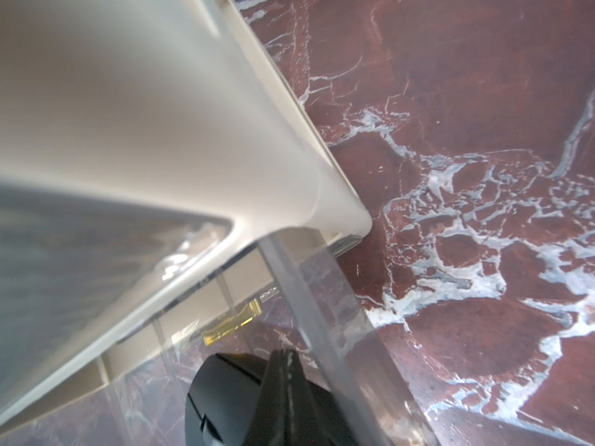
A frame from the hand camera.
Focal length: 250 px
What's the length of the vector from the surface at 515,297 to the surface at 513,39 in cm?

15.3

Say the depth of the surface at 366,169. Give it in cm.

19.7

How far away from the viewer does the surface at 500,149 sit in cm?

16.8

Give me the range from the camera to the surface at 513,39. Give it in cm.

16.9

What's the distance from my viewpoint to the surface at 515,297 in cm?

16.1

Please compute the straight-line distance between the surface at 494,15 and the surface at 274,321. Give it in cm.

26.0

How far off is the surface at 274,321 from whoever took this picture in cm?

21.6

